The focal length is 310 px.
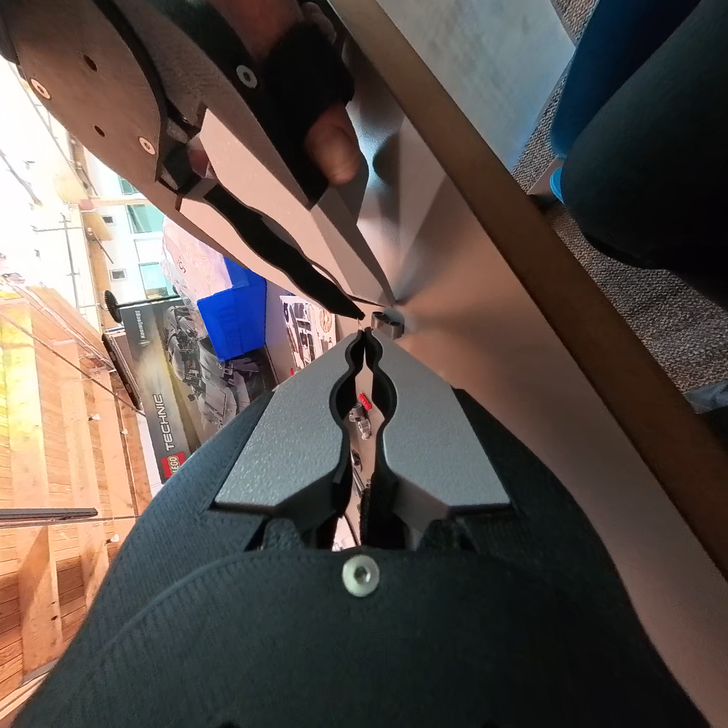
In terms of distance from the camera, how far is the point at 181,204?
0.459 feet

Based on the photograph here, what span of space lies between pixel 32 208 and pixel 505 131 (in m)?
7.366

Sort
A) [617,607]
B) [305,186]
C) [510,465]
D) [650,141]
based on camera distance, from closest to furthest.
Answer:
[617,607], [510,465], [305,186], [650,141]

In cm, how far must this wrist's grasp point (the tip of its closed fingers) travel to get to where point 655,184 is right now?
26.5

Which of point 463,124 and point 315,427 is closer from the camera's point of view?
point 315,427

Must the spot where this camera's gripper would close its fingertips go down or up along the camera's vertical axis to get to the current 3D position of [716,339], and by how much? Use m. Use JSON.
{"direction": "up", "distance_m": 0.032}

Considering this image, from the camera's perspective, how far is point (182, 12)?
78 millimetres

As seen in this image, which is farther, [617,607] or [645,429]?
[645,429]

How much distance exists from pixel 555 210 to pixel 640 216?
608 mm

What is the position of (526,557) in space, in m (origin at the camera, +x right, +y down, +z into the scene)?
(0.029, 0.035, 0.055)

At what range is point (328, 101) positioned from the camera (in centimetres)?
10.8

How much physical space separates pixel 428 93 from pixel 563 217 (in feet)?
2.635

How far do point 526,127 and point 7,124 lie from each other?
24.172 feet

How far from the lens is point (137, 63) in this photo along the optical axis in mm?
86

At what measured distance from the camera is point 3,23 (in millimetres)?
93

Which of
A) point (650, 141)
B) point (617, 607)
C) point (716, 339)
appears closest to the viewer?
point (617, 607)

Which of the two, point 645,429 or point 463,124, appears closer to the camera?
point 645,429

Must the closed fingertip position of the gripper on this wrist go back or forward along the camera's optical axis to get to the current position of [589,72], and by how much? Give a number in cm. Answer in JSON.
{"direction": "forward", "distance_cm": 33.0}

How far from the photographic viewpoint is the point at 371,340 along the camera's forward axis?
0.122m

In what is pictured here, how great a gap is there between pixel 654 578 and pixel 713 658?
1.8 centimetres

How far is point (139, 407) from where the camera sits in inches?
35.53

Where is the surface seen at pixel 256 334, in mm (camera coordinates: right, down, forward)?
(-222, -62, 634)

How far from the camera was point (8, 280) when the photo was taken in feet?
11.140

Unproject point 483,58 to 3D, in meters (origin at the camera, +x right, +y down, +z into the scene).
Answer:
(0.200, -0.513, 0.512)

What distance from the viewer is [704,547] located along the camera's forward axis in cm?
7.1

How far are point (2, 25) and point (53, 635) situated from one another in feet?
17.405

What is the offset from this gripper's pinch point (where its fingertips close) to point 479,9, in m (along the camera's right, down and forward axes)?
(0.181, -0.540, 0.327)
